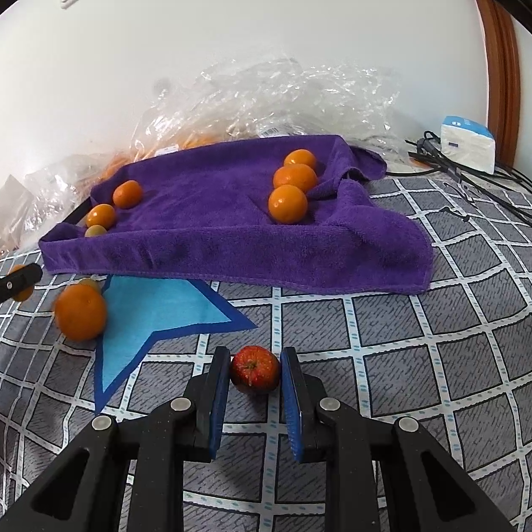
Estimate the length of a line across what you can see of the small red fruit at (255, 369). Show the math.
Actual size ≈ 2.1 cm
Edges: (255, 345), (255, 392)
Apparent size = 392 - 345 = 47 px
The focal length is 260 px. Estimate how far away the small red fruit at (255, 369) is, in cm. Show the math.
Distance from the camera = focal length · actual size / apparent size = 260 · 2.1 / 47 = 11.6 cm
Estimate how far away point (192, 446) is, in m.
0.064
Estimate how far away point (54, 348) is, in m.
0.162
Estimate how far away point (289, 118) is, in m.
0.304
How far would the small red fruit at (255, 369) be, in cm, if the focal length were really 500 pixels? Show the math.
Distance from the camera = focal length · actual size / apparent size = 500 · 2.1 / 47 = 22.3 cm
